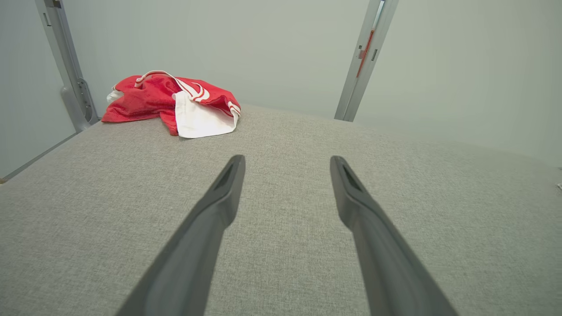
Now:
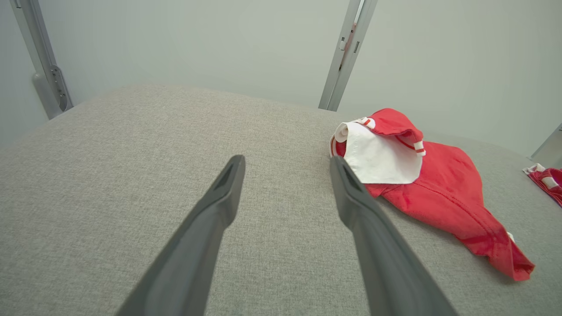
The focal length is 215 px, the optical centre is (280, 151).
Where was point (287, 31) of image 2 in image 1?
[303, 41]
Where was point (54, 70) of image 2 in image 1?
[81, 83]
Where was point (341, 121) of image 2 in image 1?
[360, 133]
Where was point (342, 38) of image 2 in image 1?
[359, 46]
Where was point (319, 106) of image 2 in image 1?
[335, 117]
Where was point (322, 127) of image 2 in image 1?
[341, 140]
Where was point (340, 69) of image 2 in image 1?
[356, 78]
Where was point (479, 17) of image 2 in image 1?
[505, 21]
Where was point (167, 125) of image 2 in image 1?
[186, 141]
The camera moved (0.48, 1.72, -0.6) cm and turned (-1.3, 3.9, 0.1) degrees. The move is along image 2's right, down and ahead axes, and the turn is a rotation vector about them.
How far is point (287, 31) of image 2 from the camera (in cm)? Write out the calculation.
In image 1: (303, 41)
Lens distortion: small
Corrected for the turn = (303, 41) rotated by (1.3, -3.9, -0.1) degrees = (288, 35)
Shift in y = 35 − 31 = 4 px, too small to triangulate
Depth by eye ≈ 67.0 cm
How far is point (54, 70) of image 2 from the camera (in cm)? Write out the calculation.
In image 1: (81, 83)
Lens distortion: too large to triangulate
Depth by eye ≈ 71.7 cm
